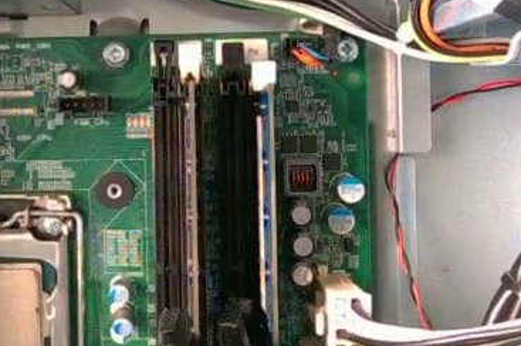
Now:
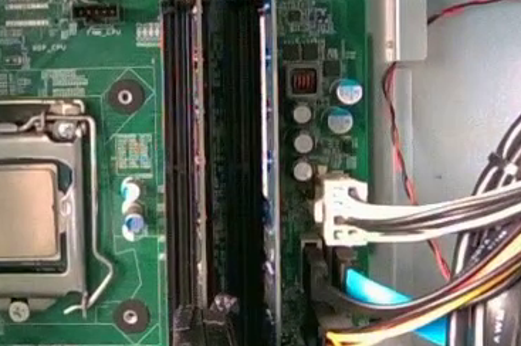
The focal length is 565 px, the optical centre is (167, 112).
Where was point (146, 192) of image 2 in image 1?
[136, 291]
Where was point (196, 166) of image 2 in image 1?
[189, 265]
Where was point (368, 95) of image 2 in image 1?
[370, 189]
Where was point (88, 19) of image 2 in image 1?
[75, 110]
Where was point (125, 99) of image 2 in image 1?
[114, 194]
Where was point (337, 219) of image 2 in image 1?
[339, 332]
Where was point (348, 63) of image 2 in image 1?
[349, 156]
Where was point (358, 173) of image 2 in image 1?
[361, 276]
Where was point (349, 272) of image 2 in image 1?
out of view
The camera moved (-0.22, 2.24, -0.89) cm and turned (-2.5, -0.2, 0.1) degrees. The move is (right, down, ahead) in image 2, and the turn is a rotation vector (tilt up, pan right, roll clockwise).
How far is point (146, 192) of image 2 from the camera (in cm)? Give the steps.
In image 1: (136, 291)
Lens distortion: small
With the camera's turn undone = (136, 291) rotated by (2.5, 0.2, -0.1) degrees = (139, 264)
Shift in y = 264 - 192 = 72 px
Pixels from centre = 264 - 112 = 152 px
Depth = (focal length * move down - pixels from centre * move ahead) / shift = (565 * 2.24 - 152 * (-0.89)) / 72 = (1265.6 - (-135.28)) / 72 = 1400.88 / 72 = 19.5 cm
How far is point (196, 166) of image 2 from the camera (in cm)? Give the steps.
In image 1: (189, 265)
Lens distortion: small
With the camera's turn undone = (189, 265) rotated by (2.5, 0.2, -0.1) degrees = (191, 239)
Shift in y = 239 - 166 = 73 px
Pixels from centre = 239 - 112 = 127 px
Depth = (focal length * move down - pixels from centre * move ahead) / shift = (565 * 2.24 - 127 * (-0.89)) / 73 = (1265.6 - (-113.03)) / 73 = 1378.63 / 73 = 18.9 cm
